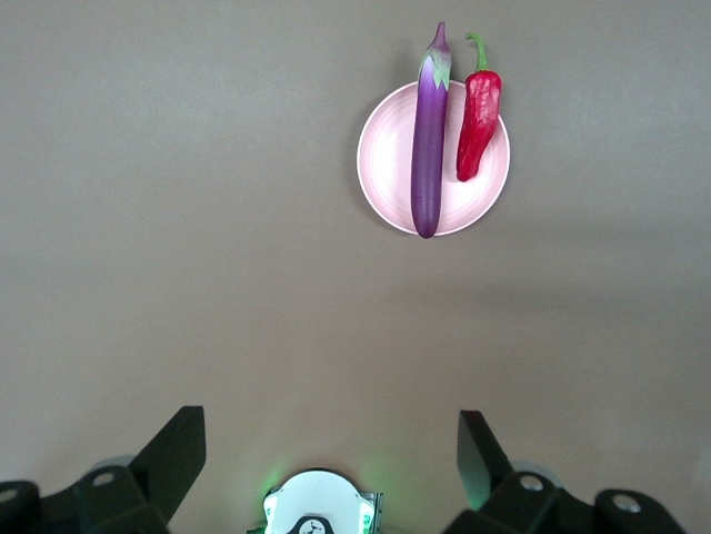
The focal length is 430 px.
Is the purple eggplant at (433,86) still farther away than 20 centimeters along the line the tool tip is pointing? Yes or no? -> Yes
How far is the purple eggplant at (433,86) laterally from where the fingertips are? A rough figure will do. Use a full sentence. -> I need to move sideways to line up with the purple eggplant at (433,86), and the move is 10 centimeters right.
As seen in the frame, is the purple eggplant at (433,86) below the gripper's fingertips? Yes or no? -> No.
